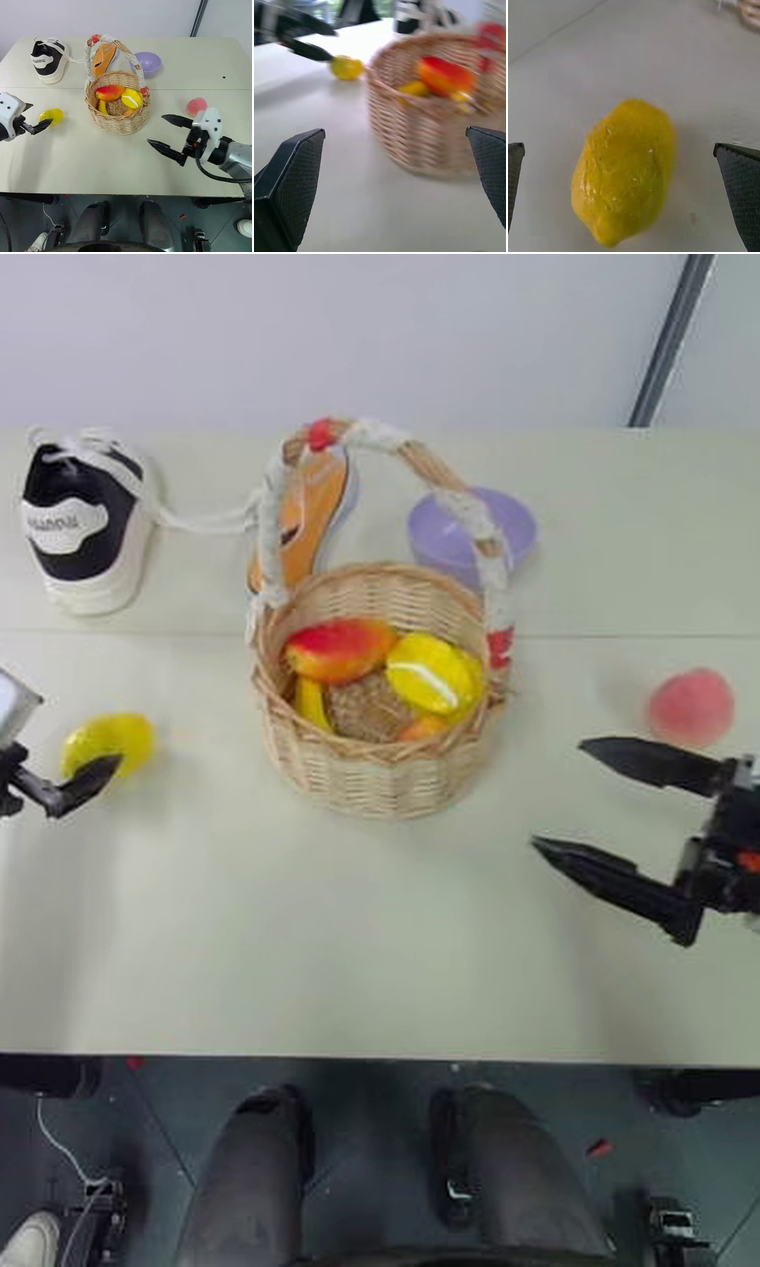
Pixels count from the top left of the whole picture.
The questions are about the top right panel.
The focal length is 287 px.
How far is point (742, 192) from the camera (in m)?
0.086
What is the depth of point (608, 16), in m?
0.247
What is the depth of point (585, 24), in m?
0.252
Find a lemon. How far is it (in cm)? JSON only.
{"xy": [624, 170], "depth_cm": 12.8}
